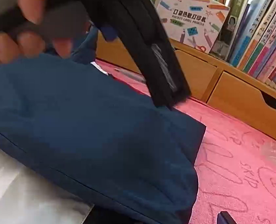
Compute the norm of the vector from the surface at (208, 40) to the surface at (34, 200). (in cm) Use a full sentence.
In the real scene, the surface at (208, 40) and the surface at (34, 200) are separated by 37.2 cm, point to point.

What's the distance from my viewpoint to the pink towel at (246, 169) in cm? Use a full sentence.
From where the picture was taken, the pink towel at (246, 169) is about 28.5 cm away.

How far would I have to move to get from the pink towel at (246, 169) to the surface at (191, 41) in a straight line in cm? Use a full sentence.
From the pink towel at (246, 169) to the surface at (191, 41) it is 23.8 cm.

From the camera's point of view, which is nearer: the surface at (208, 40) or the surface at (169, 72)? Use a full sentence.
Checking the surface at (208, 40) against the surface at (169, 72), the one with less depth is the surface at (169, 72).

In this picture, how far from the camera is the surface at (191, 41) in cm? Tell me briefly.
The surface at (191, 41) is at a depth of 41.2 cm.

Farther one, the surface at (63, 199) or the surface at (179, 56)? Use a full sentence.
Between the surface at (179, 56) and the surface at (63, 199), the one that lies farther from the camera is the surface at (179, 56).

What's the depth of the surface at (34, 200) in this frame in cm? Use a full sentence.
Judging by eye, the surface at (34, 200) is 13.6 cm from the camera.

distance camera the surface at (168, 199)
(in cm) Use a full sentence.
The z-distance from the camera to the surface at (168, 199) is 13.8 cm.

